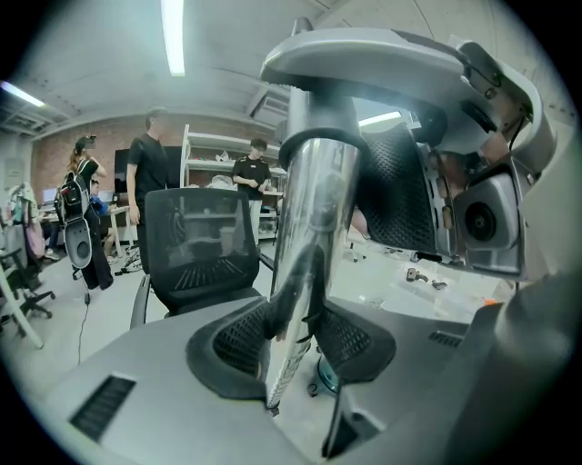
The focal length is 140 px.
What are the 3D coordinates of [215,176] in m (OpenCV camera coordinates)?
(-1.283, -0.941, 2.149)

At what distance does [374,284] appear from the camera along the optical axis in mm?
1750

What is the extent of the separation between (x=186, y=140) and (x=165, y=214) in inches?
83.18

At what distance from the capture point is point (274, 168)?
8.765ft

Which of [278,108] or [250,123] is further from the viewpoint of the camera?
[250,123]

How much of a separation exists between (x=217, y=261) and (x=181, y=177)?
6.624 feet

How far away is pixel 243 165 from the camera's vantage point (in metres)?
1.957

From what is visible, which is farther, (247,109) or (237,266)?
(247,109)

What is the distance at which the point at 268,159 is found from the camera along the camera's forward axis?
10.555 ft

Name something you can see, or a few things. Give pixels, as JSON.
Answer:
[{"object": "shiny metal vacuum wand", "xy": [314, 209]}]

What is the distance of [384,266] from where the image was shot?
7.760 ft

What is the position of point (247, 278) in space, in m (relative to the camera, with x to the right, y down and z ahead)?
(-0.229, 0.260, 0.713)

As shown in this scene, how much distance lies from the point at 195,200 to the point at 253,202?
1638 mm

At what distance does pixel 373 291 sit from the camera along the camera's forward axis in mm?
1581

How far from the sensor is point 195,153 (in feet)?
7.471

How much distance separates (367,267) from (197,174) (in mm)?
3763

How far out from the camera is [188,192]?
0.561 meters

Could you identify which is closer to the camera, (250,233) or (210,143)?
(250,233)
